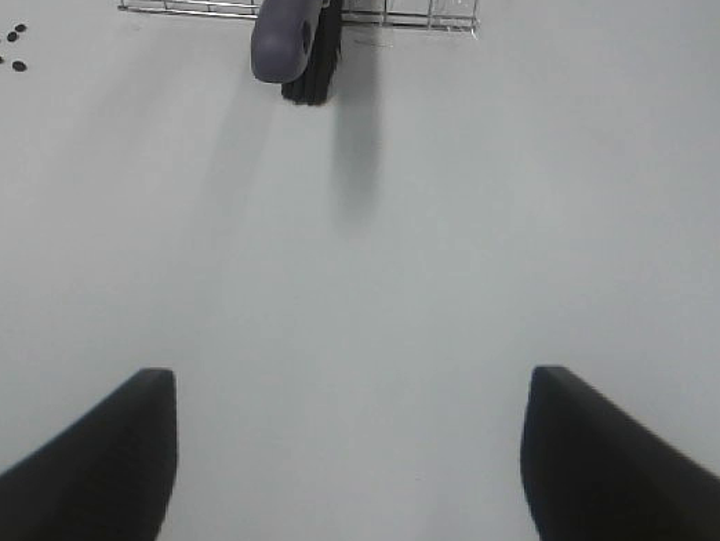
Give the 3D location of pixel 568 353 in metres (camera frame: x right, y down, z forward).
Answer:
(0.116, 0.046, 0.389)

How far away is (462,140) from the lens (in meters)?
0.486

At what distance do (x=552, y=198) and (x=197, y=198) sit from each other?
233mm

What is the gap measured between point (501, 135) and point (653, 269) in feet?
0.453

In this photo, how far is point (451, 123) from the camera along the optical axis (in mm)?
495

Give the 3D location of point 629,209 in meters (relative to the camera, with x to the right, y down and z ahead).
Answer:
(0.175, -0.040, 0.452)

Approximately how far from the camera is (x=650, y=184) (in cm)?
46.5

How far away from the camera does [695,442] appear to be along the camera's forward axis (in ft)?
1.186

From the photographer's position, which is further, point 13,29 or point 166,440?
point 13,29

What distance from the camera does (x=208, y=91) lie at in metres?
0.508

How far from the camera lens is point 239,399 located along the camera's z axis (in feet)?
1.202

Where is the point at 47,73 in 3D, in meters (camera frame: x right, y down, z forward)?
(-0.235, -0.148, 0.513)

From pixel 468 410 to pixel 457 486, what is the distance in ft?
0.133

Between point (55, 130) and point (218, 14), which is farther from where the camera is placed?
point (218, 14)

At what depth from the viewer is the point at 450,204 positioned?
0.449m

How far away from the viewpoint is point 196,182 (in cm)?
45.4

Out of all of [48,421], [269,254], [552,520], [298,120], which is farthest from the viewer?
[298,120]

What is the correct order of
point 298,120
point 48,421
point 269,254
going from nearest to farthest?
point 48,421 → point 269,254 → point 298,120

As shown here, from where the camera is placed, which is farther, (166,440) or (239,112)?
(239,112)

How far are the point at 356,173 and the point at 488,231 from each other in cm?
9.7

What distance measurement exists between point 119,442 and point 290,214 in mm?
352

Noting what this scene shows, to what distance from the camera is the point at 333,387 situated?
37.2 cm
